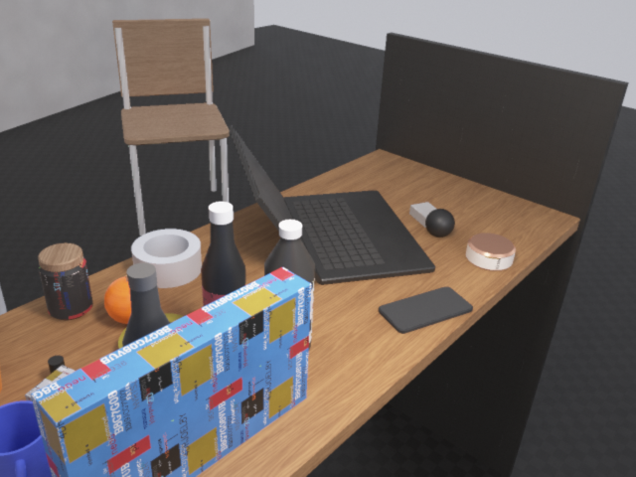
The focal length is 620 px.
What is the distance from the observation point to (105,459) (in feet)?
1.92

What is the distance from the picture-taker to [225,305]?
2.232ft

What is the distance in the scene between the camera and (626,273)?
265.3cm

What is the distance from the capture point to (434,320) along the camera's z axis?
0.96 m

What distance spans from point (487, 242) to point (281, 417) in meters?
0.54

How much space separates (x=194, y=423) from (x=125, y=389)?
0.396 ft

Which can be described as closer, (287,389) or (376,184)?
(287,389)

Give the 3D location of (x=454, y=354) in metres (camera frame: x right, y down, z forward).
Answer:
(0.371, 0.315, 1.674)

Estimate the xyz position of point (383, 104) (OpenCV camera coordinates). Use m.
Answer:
(0.162, -0.333, 1.534)

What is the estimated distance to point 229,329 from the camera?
646 mm

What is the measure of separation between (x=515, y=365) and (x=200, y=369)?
112.0cm

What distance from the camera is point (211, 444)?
701 mm

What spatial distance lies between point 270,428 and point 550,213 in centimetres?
83.2

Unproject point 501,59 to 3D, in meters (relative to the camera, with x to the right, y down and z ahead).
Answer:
(0.384, -0.376, 1.291)

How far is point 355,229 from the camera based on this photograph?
1.20m

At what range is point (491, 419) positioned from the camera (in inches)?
65.78

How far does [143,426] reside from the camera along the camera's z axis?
0.61 meters

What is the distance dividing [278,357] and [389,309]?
0.977 feet

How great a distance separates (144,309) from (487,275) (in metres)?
0.65
